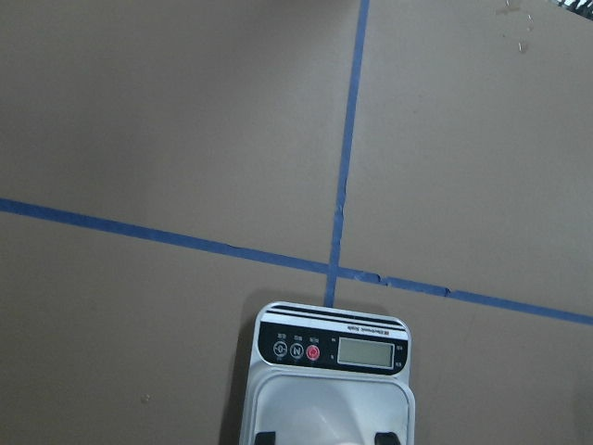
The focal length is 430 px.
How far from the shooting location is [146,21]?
396 millimetres

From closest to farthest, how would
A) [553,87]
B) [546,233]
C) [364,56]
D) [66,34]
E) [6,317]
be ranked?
[6,317] → [66,34] → [364,56] → [546,233] → [553,87]

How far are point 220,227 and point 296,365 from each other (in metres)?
0.137

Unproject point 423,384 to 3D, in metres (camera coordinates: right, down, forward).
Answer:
(0.123, 0.155, 0.418)

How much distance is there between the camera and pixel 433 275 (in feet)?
1.450

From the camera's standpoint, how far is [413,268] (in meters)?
0.436

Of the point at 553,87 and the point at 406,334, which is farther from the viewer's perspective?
the point at 553,87

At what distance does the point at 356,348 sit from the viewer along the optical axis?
383mm

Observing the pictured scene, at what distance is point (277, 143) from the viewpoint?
16.32 inches

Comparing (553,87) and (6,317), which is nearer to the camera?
(6,317)

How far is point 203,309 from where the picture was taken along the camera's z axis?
0.369 metres

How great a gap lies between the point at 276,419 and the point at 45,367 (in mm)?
181

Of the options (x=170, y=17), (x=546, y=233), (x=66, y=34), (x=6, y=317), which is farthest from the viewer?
(x=546, y=233)

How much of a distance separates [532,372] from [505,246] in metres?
0.137

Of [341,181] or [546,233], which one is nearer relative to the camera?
[341,181]

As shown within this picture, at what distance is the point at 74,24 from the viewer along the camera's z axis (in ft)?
1.232

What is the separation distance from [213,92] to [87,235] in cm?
17.0

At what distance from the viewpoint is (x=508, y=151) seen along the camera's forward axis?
499mm

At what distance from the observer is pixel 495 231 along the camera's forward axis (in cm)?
47.5

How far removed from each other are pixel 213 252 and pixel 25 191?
0.156 meters

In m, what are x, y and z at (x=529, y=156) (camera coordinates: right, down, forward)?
(0.274, -0.081, 0.508)

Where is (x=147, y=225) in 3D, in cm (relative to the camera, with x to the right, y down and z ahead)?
(-12.7, 0.1, 36.7)

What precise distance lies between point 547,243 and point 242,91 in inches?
14.93
